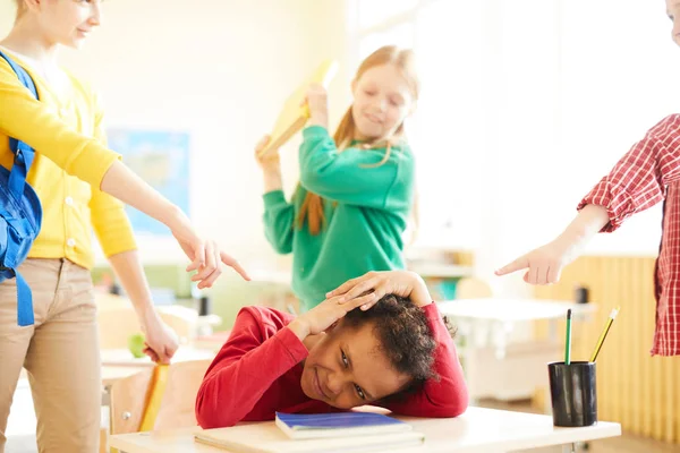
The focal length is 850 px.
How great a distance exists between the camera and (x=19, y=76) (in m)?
1.53

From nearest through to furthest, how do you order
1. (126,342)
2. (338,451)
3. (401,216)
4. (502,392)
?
1. (338,451)
2. (401,216)
3. (126,342)
4. (502,392)

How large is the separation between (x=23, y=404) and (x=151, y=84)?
5.88 m

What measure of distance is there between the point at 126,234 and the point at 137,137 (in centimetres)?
616

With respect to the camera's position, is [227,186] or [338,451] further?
[227,186]

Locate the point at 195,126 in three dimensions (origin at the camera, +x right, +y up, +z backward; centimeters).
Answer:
(-138, 96, -811)

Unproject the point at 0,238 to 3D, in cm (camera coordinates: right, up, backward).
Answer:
(-56, -2, -141)

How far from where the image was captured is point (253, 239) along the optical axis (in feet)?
27.2

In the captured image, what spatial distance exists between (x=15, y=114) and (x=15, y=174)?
104 millimetres

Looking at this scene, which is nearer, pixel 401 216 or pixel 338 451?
pixel 338 451

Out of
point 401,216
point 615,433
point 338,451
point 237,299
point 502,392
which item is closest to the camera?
point 338,451

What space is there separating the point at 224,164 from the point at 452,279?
107 inches

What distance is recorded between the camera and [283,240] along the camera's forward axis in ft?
7.67

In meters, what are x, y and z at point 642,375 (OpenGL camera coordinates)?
(1.75, -0.87, -4.94)

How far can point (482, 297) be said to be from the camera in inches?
205

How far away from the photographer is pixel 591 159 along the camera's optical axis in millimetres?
5395

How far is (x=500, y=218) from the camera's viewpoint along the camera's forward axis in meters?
6.12

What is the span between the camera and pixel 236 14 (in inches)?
330

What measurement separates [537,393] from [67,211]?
4.82m

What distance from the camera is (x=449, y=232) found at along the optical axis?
680 cm

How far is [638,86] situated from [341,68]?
3789mm

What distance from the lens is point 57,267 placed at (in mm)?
1594

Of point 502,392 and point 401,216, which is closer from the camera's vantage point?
point 401,216
